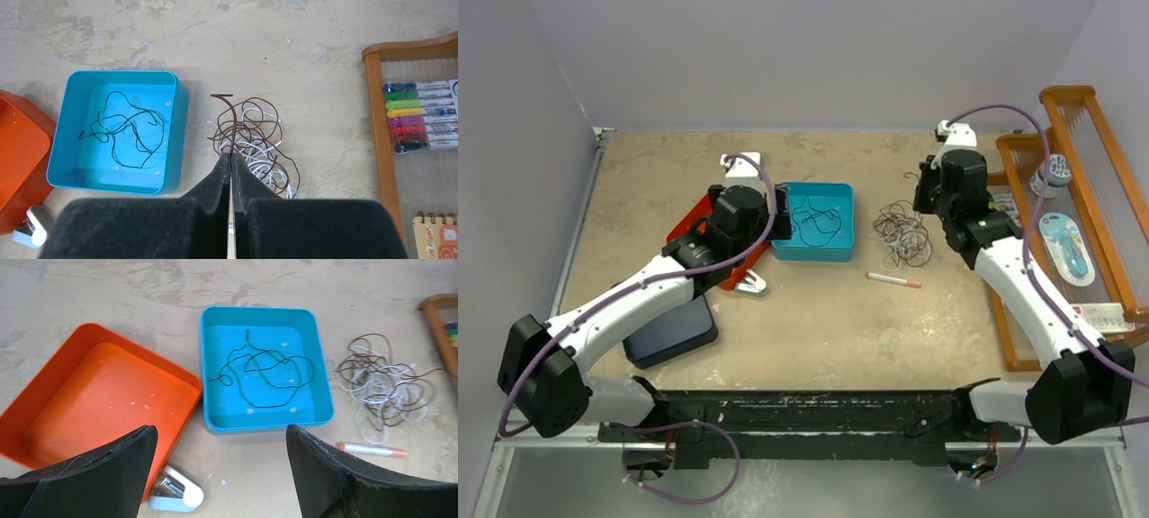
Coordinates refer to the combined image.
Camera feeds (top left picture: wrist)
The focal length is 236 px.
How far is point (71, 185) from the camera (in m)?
0.362
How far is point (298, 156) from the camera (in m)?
0.362
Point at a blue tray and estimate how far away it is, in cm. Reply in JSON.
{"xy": [121, 74], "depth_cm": 37.3}
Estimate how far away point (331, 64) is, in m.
0.386
